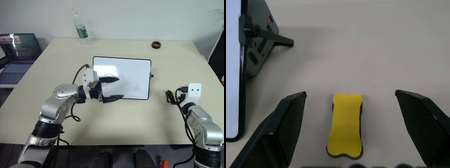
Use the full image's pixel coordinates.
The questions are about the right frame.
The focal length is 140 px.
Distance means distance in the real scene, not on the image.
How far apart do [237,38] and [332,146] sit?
150 millimetres

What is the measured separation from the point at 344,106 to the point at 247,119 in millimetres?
123

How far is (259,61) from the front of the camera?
0.201 m

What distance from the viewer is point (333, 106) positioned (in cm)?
16.7

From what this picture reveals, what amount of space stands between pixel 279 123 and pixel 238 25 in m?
0.136

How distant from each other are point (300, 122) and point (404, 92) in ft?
0.230

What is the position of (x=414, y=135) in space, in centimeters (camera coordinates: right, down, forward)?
(4.6, 3.0, 8.0)

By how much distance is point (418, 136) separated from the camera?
76 millimetres

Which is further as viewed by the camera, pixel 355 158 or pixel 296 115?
pixel 355 158

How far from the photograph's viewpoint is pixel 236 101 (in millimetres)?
148

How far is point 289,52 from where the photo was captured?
22.8cm

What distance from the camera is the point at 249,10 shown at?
15.6 centimetres

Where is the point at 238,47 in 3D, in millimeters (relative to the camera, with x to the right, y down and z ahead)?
(-104, -38, 145)

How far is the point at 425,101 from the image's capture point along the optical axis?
0.073 meters

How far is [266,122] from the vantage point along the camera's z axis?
0.201 feet

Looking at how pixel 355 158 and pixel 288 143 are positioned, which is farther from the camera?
pixel 355 158

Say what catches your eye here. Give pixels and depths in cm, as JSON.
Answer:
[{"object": "eraser", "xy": [345, 124], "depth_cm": 14.8}]

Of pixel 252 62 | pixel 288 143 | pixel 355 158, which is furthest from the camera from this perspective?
pixel 252 62
